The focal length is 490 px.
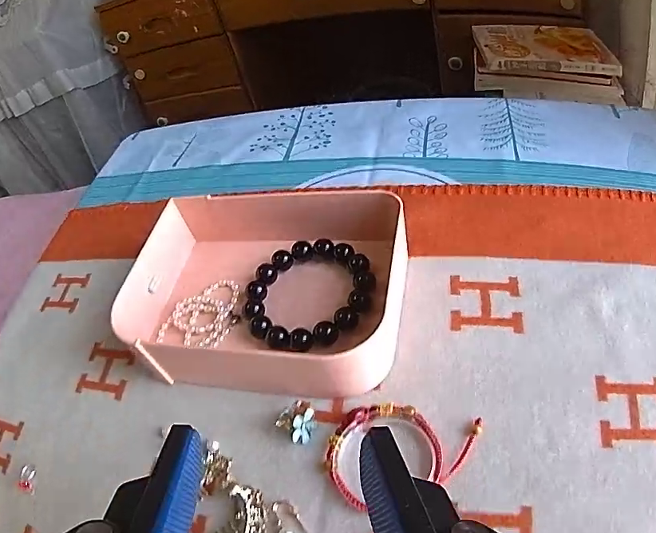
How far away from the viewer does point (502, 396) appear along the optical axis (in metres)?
0.257

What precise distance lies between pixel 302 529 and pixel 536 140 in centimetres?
37.1

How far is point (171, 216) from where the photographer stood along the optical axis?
1.195 feet

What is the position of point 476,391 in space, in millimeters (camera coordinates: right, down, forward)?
(86, 69, 263)

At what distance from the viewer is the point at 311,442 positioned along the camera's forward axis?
26.2cm

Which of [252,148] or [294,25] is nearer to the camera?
[252,148]

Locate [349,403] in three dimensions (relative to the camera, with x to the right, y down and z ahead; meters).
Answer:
(0.013, 0.079, 0.275)

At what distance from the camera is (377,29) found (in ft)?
3.806

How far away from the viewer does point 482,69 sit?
78.1cm

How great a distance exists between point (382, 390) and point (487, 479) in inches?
3.18

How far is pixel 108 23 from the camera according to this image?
1.116 meters

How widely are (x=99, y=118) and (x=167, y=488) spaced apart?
1466 millimetres

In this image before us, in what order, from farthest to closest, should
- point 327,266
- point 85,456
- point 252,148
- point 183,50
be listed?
point 183,50 > point 252,148 > point 327,266 > point 85,456

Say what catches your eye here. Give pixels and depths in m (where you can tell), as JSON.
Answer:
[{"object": "pink tray", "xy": [386, 286]}, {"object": "flower charm", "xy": [298, 423], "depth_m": 0.257}, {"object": "red cord bracelet", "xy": [337, 464]}, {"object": "small pearl strand", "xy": [200, 315]}, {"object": "black bead bracelet", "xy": [310, 295]}, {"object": "gold chain", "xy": [231, 529]}]

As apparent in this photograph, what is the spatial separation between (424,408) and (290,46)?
1.251 m

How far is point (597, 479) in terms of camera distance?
0.212 metres

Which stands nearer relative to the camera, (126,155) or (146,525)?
(146,525)

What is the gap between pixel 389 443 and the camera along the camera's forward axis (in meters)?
0.109
